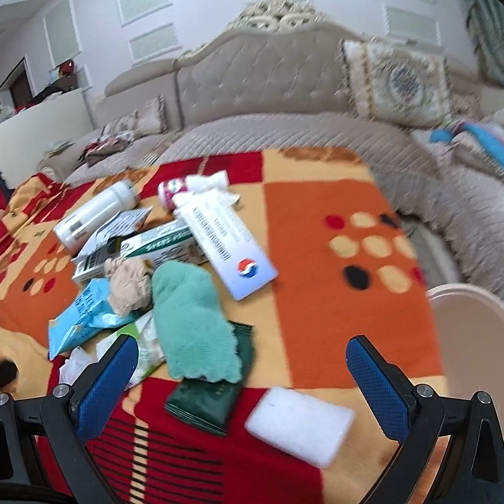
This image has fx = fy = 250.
Question: camera-relative depth of the small bottle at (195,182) versus the fuzzy teal cloth at (197,340): farther or closer?
Answer: Farther.

Question: Does the fuzzy teal cloth at (197,340) measure under 2 centimeters across? (yes/no)
Answer: No.

Question: To be placed on the small bottle, does the fuzzy teal cloth at (197,340) have to go down or up in the frame?
Answer: Up.

